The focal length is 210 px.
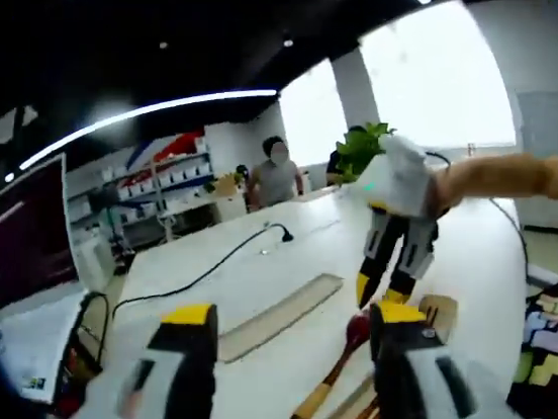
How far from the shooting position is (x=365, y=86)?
2383 millimetres

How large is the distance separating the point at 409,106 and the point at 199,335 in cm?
282.7

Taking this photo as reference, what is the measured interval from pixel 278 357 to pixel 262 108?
540.3cm

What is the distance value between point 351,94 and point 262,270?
3.009 meters

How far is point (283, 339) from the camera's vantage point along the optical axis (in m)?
0.245

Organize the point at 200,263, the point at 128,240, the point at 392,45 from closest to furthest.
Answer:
the point at 200,263 < the point at 392,45 < the point at 128,240

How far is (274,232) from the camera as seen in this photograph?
0.734 metres

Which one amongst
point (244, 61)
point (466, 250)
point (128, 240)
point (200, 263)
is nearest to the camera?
point (466, 250)

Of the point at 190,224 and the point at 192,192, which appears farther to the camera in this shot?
the point at 190,224

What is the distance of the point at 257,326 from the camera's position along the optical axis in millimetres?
281

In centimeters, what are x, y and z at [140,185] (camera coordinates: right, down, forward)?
(-326.6, -55.5, 414.5)

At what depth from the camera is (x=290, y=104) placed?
154.44 inches

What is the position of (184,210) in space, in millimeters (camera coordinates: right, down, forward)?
(-1349, 5, 2797)

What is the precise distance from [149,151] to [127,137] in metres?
0.716

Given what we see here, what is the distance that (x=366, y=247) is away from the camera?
248mm

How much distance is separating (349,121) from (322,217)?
2.580 meters

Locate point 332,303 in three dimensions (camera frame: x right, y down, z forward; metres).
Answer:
(0.080, 0.144, 0.296)

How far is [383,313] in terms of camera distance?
8.8 cm

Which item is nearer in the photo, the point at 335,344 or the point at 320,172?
the point at 335,344

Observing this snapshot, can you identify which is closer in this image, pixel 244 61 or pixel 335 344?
pixel 335 344

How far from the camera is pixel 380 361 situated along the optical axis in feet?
0.215

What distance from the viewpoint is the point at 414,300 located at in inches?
9.27

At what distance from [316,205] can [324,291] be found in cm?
69.5
